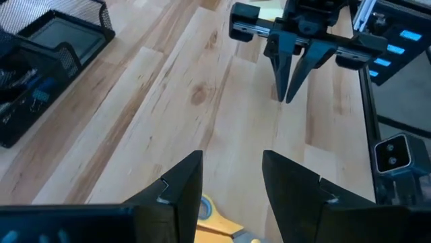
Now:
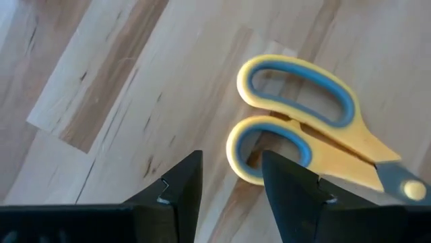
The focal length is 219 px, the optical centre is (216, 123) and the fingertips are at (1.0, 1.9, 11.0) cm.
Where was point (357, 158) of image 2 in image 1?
[221, 234]
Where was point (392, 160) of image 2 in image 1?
[239, 230]
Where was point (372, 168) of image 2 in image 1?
[229, 238]
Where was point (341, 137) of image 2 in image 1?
[207, 224]
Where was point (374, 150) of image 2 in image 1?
[227, 227]
